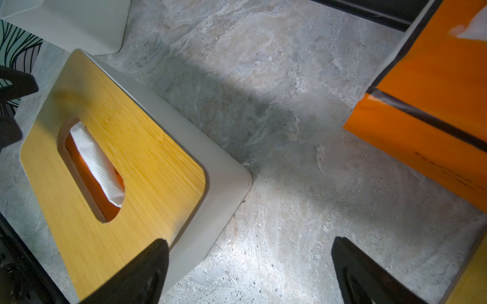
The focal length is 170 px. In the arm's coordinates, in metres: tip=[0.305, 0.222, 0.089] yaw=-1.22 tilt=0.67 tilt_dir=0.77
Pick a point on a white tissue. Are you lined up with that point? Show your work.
White tissue: pixel (102, 169)
Where the gripper would land if lowered vertically: (274, 214)
Offset right in the picture: about -0.127 m
Offset up in the picture: about 0.041 m
Picture right, in the arm's axes = (cos(yaw), sin(yaw)) = (cos(-1.22), sin(-1.22)) = (0.344, -0.939)
Picture up, in the arm's axes = (-sin(yaw), cos(yaw)) = (0.939, 0.344)
Move = offset right * picture right + offset up * picture up = -0.127 * (0.344, -0.939) + 0.041 * (0.939, 0.344) = (-0.005, 0.133) m
Target = tip + move = (0.305, 0.222) + (-0.005, 0.133) = (0.300, 0.355) m
Distance to move = sqrt((-0.005)^2 + 0.133^2) = 0.133 m
Lined up (within 0.02 m)? 0.133 >= 0.02, so no
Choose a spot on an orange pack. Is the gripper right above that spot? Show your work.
Orange pack: pixel (420, 114)
Where the gripper would land if lowered vertically: (274, 214)
Offset right in the picture: about 0.088 m
Offset up in the picture: about 0.066 m
Picture right, in the arm's axes = (cos(yaw), sin(yaw)) = (cos(-1.22), sin(-1.22)) = (0.344, -0.939)
Picture up, in the arm's axes = (-sin(yaw), cos(yaw)) = (0.939, 0.344)
Move = offset right * picture right + offset up * picture up = 0.088 * (0.344, -0.939) + 0.066 * (0.939, 0.344) = (0.092, -0.060) m
Target = tip + move = (0.305, 0.222) + (0.092, -0.060) = (0.397, 0.162) m
Distance to move = sqrt(0.092^2 + (-0.060)^2) = 0.110 m
Lined up (within 0.02 m)? 0.110 >= 0.02, so no
